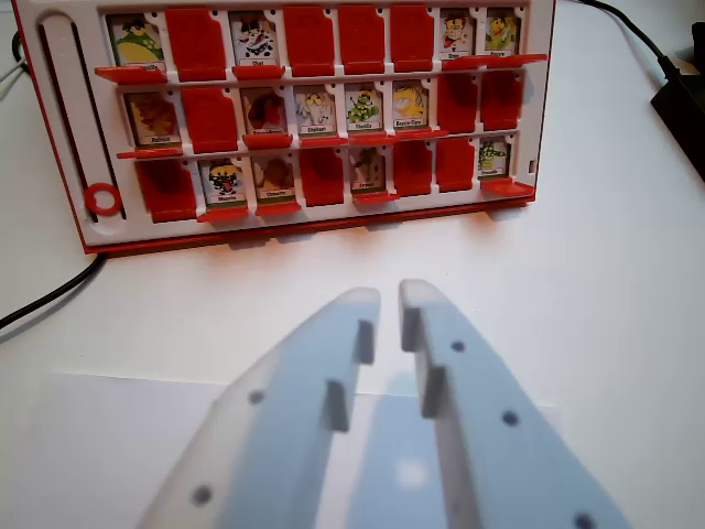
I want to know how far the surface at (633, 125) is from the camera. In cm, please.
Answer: 34.7 cm
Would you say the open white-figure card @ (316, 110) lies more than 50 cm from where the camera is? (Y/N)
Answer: N
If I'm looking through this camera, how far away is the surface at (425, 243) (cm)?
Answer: 27.3 cm
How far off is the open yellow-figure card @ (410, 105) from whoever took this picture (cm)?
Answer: 25.2 cm
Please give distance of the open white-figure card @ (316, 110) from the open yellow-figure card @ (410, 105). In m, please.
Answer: 0.062 m
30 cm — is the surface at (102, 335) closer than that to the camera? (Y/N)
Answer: Y
